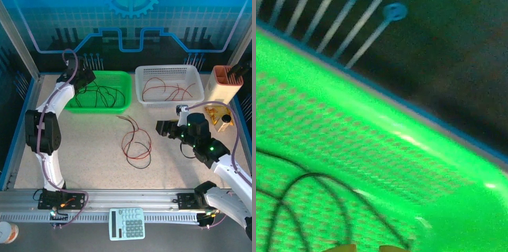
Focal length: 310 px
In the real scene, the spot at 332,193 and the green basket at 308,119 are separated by 3 inches, point to point.
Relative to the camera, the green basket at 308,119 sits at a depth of 9 inches.
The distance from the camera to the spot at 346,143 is 10 inches.
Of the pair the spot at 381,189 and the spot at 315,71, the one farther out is the spot at 381,189.
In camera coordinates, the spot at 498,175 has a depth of 10 inches.
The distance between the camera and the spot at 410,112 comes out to 15 inches.
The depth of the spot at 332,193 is 11 inches.
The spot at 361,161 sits 10 inches from the camera.
